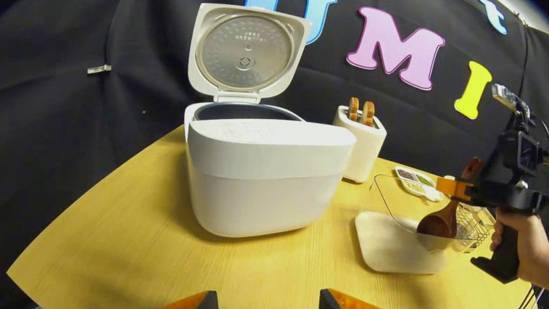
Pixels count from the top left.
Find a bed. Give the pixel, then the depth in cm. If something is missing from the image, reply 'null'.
null
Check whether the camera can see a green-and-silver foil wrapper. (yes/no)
No.
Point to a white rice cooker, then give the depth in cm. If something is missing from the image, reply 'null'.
x=265, y=175, 25.2 cm
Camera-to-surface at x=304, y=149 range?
Maybe 25.1 cm.
